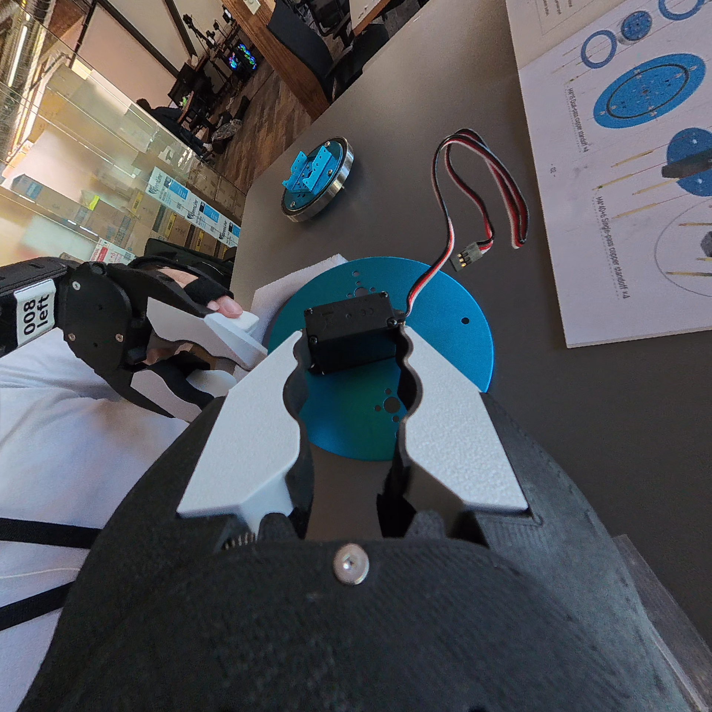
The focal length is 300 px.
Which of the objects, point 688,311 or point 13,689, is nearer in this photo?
point 688,311

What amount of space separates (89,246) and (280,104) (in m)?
3.987

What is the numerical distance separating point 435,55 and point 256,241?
265 mm

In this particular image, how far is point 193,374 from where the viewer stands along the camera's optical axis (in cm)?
24.0

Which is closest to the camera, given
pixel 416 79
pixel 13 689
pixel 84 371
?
pixel 13 689

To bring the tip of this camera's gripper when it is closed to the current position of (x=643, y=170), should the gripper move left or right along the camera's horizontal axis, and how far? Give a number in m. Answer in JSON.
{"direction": "right", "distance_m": 0.134}

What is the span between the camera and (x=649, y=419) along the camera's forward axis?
0.109 m

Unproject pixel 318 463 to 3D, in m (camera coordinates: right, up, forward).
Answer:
(-0.025, -0.071, 0.197)

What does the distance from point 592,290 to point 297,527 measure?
0.203m

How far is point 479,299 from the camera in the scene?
167 millimetres

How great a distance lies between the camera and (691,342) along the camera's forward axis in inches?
4.30

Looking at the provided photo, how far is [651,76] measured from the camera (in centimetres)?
14.9

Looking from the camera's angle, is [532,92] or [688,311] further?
[532,92]

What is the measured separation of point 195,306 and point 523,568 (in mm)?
205

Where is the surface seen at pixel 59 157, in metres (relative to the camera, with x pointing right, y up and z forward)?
(-2.204, 1.474, 2.221)

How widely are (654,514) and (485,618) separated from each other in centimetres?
10.0

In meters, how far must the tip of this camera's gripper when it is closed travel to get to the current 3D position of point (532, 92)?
0.197

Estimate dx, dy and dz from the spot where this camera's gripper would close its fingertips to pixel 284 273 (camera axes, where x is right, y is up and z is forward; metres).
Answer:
(-0.073, 0.073, 0.159)

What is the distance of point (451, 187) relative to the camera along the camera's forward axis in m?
0.209

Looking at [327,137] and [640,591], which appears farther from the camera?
[327,137]

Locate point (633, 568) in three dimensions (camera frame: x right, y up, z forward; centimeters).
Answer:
(9.2, -7.0, 9.8)

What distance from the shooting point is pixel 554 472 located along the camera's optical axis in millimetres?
69

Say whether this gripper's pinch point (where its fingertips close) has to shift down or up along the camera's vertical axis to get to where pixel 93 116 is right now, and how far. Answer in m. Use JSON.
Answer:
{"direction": "up", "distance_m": 1.994}

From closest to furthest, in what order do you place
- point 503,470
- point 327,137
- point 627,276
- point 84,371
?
point 503,470 → point 627,276 → point 84,371 → point 327,137

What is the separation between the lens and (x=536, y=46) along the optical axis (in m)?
0.200

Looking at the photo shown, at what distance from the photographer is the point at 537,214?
163 mm

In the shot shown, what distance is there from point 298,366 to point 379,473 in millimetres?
94
